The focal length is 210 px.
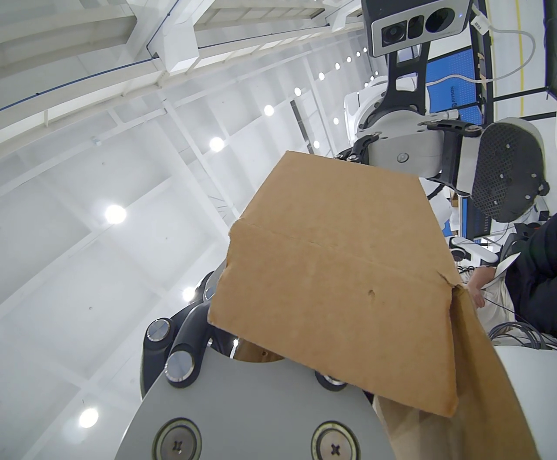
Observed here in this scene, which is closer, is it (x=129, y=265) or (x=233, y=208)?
(x=129, y=265)

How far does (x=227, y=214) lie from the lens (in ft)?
13.86

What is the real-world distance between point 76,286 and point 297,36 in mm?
6502

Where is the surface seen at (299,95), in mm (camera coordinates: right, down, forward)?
(959, -3407, 5410)

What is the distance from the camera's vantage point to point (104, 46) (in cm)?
305.7

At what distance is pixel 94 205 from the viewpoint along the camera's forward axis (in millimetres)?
3030

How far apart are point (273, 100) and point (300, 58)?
172.5 centimetres

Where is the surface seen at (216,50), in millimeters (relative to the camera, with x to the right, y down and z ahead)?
(-789, -3021, 3508)

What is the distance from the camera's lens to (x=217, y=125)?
13.558 ft

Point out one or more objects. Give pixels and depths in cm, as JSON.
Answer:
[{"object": "carton", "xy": [348, 279], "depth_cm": 6.5}]

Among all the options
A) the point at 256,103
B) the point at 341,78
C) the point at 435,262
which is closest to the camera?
the point at 435,262

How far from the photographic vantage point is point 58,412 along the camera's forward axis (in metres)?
2.67

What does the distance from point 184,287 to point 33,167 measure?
272.8 cm

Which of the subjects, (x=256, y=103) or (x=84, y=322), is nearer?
(x=84, y=322)

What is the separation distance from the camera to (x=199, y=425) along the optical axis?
0.157 feet

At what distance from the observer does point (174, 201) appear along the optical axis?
362.8 cm

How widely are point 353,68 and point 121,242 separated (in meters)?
8.40

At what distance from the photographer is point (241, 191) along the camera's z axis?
4473 millimetres
